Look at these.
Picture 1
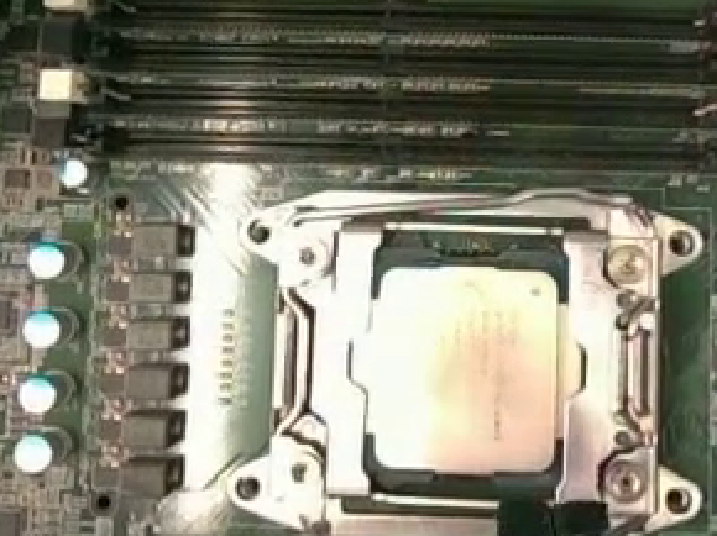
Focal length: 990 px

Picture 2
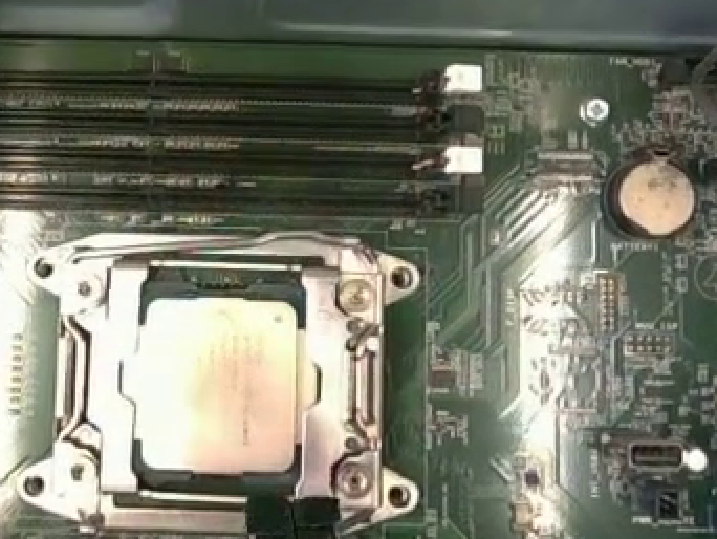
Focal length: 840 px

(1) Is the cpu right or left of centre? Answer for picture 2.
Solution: left
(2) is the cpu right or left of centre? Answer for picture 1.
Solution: right
